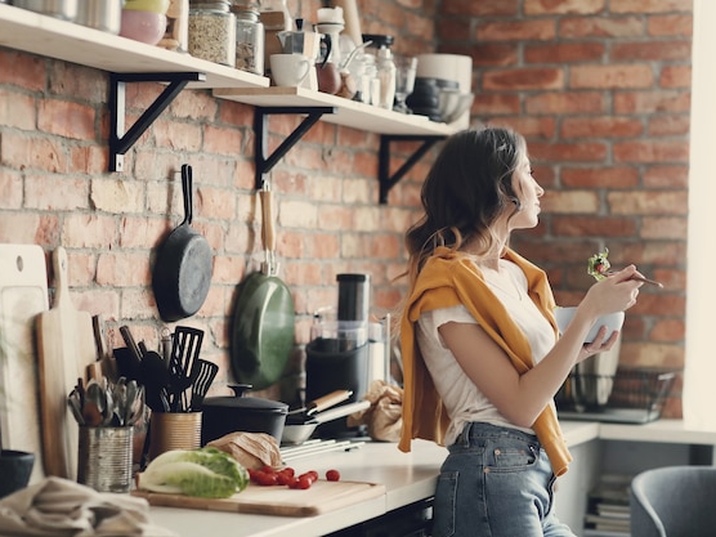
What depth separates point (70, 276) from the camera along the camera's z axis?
99.3 inches

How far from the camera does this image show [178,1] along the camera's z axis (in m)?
2.48

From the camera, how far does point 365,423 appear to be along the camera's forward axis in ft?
10.6

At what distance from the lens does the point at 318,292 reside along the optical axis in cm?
353

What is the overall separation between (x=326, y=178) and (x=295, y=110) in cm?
45

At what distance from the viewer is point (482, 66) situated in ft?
13.8

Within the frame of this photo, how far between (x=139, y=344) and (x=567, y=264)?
187cm

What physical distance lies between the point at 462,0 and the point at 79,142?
200 cm

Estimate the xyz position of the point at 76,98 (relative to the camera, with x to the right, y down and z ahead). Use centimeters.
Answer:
(-55, -33, 253)

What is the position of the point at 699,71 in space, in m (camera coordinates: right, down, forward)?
(1.05, -0.60, 3.95)

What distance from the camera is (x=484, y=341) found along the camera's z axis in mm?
2567

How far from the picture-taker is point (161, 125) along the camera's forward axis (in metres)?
2.81

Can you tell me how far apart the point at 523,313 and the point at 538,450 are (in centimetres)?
28

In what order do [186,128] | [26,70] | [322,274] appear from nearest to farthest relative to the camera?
[26,70] → [186,128] → [322,274]

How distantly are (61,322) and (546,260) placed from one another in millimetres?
2096

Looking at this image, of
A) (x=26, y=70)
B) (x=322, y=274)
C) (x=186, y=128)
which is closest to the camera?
(x=26, y=70)

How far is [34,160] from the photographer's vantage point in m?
2.42

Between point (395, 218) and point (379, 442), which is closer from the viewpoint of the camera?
point (379, 442)

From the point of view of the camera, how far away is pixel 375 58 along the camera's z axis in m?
3.37

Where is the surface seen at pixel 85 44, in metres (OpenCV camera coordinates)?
(-0.48, -0.39, 2.25)

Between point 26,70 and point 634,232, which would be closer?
point 26,70

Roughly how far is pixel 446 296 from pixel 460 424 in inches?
10.5

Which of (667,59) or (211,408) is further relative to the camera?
(667,59)
